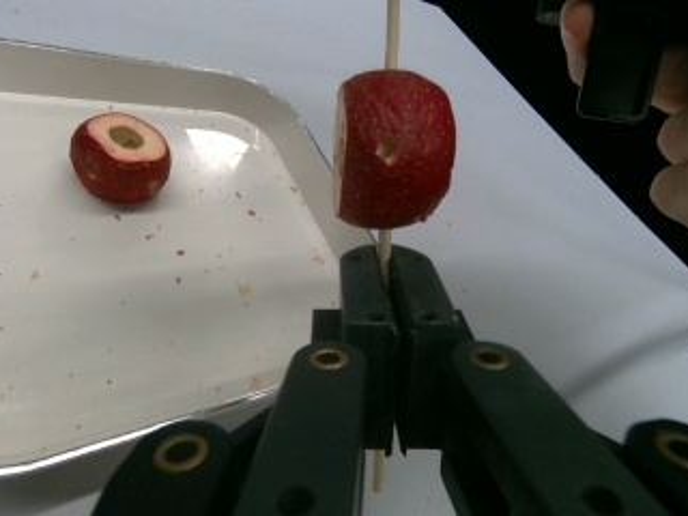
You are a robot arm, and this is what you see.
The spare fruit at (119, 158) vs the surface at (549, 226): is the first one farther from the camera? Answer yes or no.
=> No.
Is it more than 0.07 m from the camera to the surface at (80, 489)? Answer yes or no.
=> Yes.
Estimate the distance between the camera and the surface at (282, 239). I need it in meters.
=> 0.188
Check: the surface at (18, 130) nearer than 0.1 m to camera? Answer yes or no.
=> No.
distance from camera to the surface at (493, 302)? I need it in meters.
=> 0.234
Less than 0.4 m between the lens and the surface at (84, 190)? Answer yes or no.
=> Yes.
